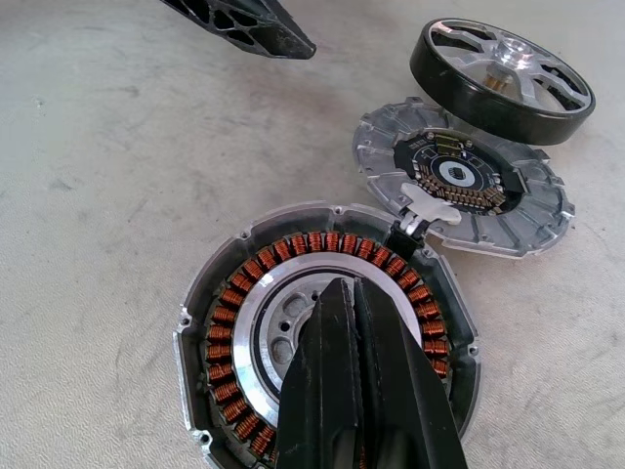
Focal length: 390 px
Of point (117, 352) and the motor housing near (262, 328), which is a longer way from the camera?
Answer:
Point (117, 352).
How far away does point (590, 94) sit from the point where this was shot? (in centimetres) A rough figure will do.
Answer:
19 centimetres.
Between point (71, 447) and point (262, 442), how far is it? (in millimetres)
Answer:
64 millimetres.
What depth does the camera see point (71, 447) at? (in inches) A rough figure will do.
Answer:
5 inches.
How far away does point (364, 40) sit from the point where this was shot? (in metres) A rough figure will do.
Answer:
0.24 metres.
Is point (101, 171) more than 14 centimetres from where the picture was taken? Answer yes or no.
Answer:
Yes.
